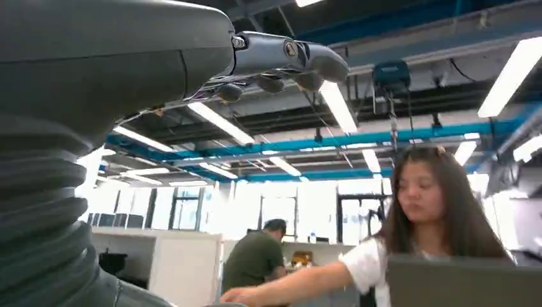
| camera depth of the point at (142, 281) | 70.0 centimeters |
